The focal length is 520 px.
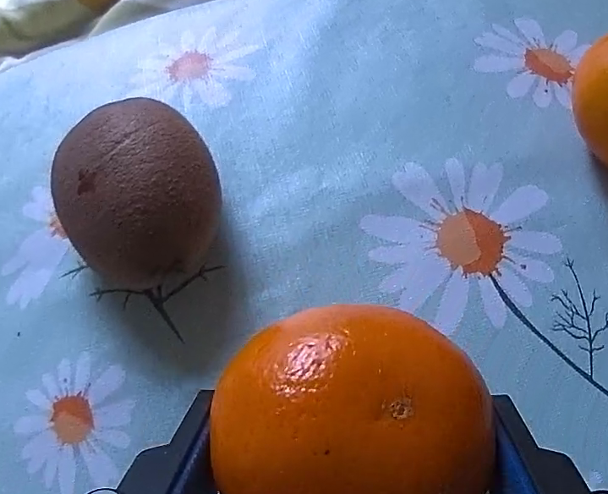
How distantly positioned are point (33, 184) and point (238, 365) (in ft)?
0.432

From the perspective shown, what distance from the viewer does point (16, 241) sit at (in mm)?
167

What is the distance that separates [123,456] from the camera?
0.128 metres

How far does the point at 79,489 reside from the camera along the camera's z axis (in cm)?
12.3

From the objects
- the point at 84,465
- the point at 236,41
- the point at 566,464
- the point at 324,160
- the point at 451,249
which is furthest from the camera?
the point at 236,41

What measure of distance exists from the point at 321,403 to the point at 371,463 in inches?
0.51

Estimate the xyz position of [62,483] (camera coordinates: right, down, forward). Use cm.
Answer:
(-7.0, 6.5, 12.4)

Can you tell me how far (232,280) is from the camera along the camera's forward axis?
15.1 centimetres

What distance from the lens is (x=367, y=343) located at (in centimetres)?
9.1

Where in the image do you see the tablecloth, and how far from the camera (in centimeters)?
(361,109), 18.2 centimeters

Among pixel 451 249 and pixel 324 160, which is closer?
pixel 451 249

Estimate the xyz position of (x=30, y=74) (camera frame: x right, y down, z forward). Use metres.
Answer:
(-0.134, -0.083, 0.218)

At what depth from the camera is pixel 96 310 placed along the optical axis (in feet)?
0.494

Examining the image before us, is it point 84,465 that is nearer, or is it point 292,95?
point 84,465

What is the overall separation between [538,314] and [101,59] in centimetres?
20.6

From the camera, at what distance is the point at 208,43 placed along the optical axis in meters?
0.211

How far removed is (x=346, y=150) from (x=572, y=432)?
113mm

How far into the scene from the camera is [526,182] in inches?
6.33
